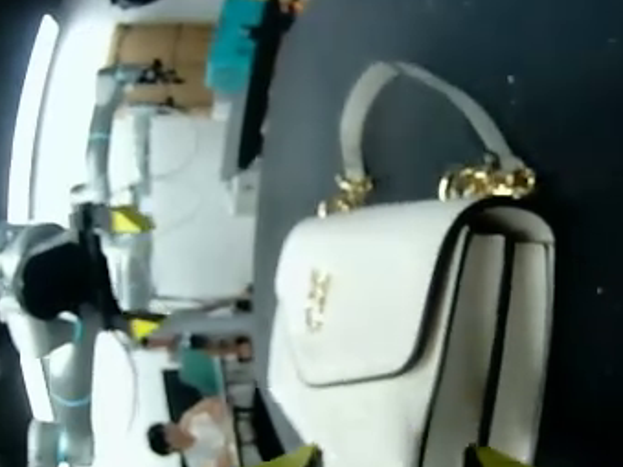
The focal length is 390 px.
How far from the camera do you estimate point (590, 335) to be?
99 millimetres

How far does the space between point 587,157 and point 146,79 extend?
1594mm

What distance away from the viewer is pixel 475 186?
136 millimetres

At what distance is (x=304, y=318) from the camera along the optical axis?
20.5 centimetres

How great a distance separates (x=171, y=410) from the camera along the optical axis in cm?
262.8

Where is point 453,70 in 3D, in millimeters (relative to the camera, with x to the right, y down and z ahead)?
(70, -90, 188)

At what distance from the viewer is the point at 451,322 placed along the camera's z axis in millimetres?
107

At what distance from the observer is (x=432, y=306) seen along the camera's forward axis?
0.111 m

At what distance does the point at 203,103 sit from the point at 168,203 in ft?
2.631

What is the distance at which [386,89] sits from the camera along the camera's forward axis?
0.264m

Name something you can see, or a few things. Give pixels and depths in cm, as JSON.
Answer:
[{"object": "bag", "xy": [392, 359], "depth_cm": 12.1}]

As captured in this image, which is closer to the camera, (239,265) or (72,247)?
(72,247)

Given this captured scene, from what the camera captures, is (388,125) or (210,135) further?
(210,135)

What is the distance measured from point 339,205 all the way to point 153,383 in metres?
3.060

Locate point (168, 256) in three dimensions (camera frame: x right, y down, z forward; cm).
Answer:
(-109.6, 13.8, 283.8)

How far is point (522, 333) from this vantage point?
116mm

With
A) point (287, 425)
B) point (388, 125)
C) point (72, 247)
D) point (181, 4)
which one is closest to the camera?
point (388, 125)

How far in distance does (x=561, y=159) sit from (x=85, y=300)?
417 mm
